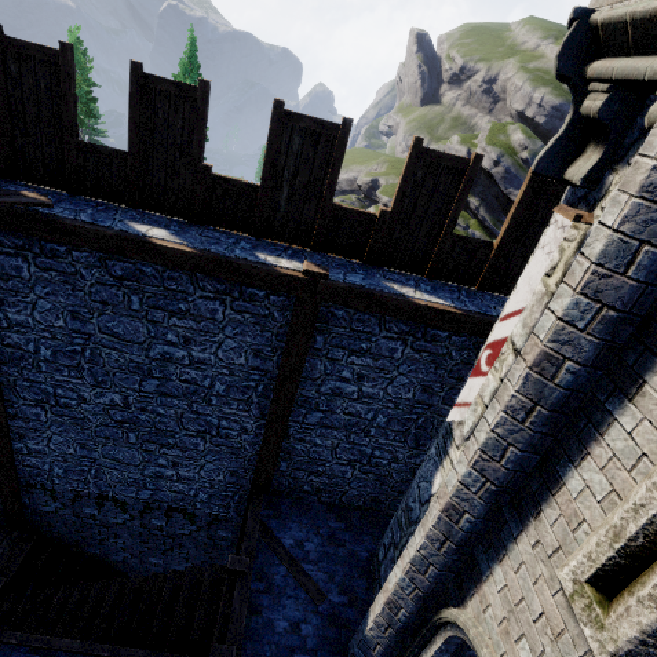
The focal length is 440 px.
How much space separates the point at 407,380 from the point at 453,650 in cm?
389

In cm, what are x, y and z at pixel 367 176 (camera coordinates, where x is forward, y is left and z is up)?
(6353, -519, 2101)

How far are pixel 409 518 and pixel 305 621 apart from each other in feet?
8.11

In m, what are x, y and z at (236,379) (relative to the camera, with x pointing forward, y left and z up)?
(7.63, 1.64, -0.92)

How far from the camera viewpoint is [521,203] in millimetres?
7175

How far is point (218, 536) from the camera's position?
9.79m

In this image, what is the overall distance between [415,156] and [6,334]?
7194 millimetres

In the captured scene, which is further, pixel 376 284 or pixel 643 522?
pixel 376 284

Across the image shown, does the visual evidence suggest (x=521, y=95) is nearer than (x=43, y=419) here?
No

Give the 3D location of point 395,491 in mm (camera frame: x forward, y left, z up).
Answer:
(9051, -1378, -3405)

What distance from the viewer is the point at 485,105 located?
74613 millimetres

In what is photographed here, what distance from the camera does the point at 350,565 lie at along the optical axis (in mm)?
8117

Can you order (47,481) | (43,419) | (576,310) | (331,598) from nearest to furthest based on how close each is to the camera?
(576,310) < (331,598) < (43,419) < (47,481)

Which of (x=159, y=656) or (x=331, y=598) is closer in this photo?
(x=159, y=656)

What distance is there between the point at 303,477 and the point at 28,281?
6017mm

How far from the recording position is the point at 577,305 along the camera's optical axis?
3.50 metres

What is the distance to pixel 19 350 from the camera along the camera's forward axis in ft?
23.9

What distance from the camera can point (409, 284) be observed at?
7303mm

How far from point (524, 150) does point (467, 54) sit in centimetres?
3863

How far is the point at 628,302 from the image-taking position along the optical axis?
10.9 ft

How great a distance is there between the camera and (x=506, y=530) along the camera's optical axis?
14.7ft

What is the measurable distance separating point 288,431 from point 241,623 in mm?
3183

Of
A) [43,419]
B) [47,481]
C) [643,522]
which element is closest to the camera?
[643,522]
